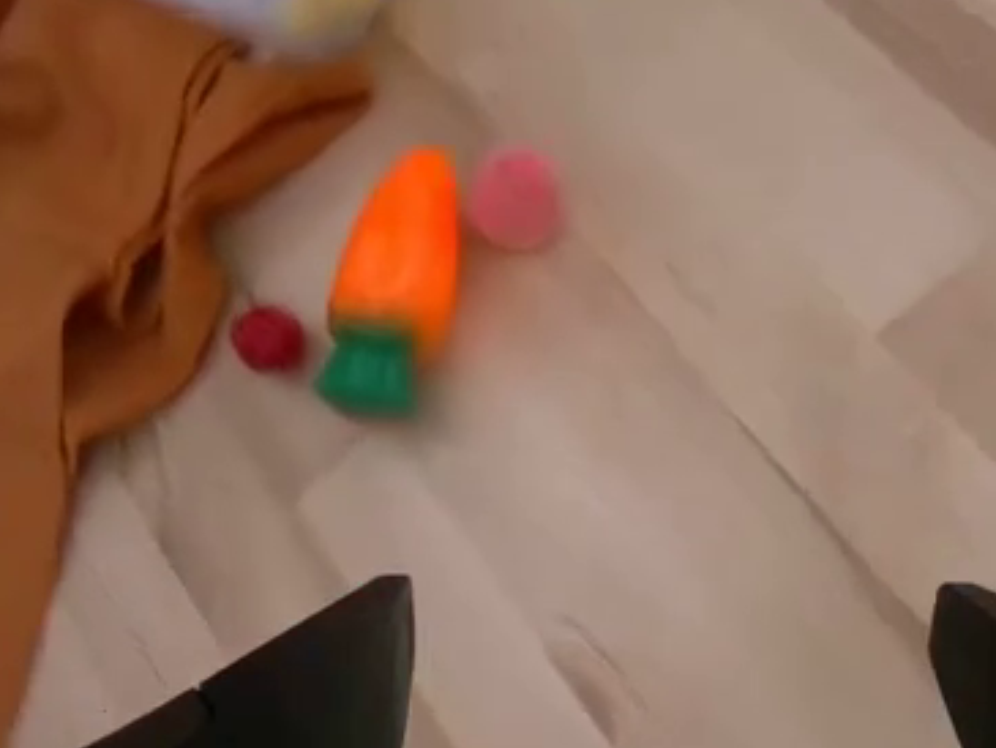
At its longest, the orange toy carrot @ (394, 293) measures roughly 3.5in.
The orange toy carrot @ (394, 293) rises 1.4in from the table.
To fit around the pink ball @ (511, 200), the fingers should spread 1.2in.
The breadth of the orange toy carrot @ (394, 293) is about 1.5in.
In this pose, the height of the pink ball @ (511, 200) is 0.9in.
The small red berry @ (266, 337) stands 0.7in high.
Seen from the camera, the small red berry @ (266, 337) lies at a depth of 11.8in.
